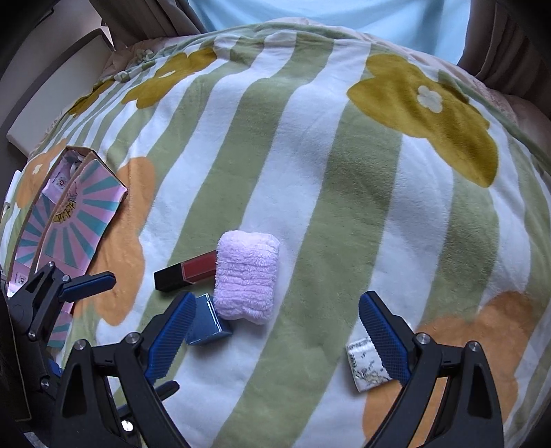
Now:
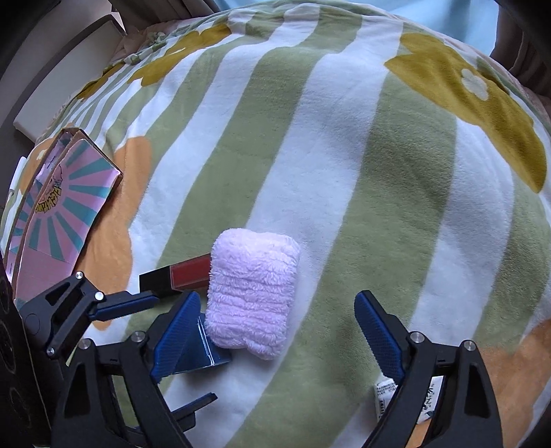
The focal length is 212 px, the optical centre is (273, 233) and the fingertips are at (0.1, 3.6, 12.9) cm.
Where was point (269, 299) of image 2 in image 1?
[260, 276]
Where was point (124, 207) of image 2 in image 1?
[133, 219]
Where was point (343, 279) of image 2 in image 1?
[312, 263]
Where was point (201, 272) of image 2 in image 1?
[209, 264]
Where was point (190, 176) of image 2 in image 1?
[192, 193]
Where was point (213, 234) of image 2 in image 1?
[214, 236]
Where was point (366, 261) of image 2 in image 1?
[328, 250]
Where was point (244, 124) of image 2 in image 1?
[233, 150]
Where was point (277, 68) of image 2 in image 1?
[258, 101]
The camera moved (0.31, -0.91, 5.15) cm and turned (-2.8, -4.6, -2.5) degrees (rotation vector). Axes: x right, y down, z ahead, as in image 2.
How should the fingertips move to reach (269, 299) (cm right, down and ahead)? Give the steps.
Match in image 1: (260, 276)
Lens distortion: small
Corrected for the turn = (260, 276) rotated by (2.8, 4.6, 2.5) degrees = (275, 265)
Shift in y = 265 − 299 = -34 px
Pixels from centre = 265 − 233 = 32 px
Depth = (focal length × move down − pixels from centre × move ahead) ÷ shift = (212 × (-0.91) − 32 × 5.15) ÷ (-34) = (-192.92 − 164.8) ÷ (-34) = -357.72 ÷ (-34) = 10.5 cm
Right of the camera = (x − centre x) × depth ÷ focal length = (269 − 273) × 10.5 ÷ 212 = -0.2 cm
Down from the camera = (y − centre y) × depth ÷ focal length = (299 − 233) × 10.5 ÷ 212 = 3.3 cm
From the fingertips = (right, down, depth) − fingertips = (-0.2, 3.3, 10.5) − (0.1, 3.6, 12.9) = (-0.3, -0.3, -2.4) cm
Between the fingers? yes
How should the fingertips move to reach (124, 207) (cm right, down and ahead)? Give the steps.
Match in image 1: (133, 219)
Lens distortion: too large to triangulate
Depth by eye ≈ 19.0 cm
Right of the camera ≈ -16.4 cm
Down from the camera ≈ -2.8 cm
From the fingertips = (right, down, depth) − fingertips = (-16.4, -2.8, 19.0) − (0.1, 3.6, 12.9) = (-16.5, -6.4, 6.1) cm
Between the fingers? no
